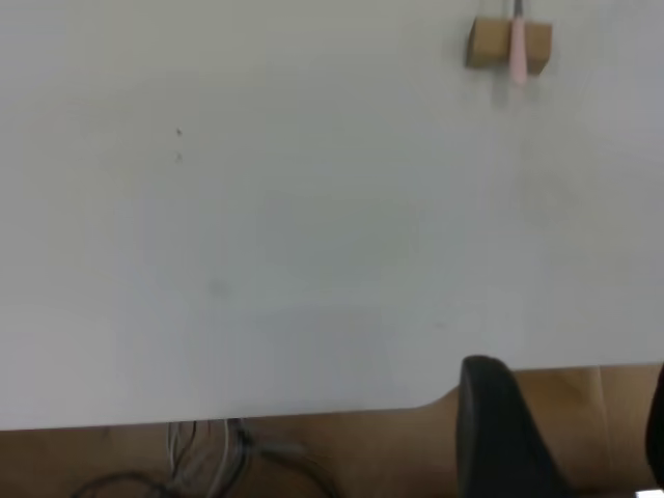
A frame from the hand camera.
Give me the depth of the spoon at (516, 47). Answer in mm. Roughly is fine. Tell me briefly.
Roughly 509 millimeters from the viewpoint.
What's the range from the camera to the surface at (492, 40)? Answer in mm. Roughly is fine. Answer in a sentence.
The camera is 516 millimeters from the surface at (492, 40).
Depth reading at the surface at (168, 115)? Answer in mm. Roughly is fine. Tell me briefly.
Maybe 541 millimeters.
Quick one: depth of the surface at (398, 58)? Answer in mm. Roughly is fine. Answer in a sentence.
I'd estimate 546 millimeters.
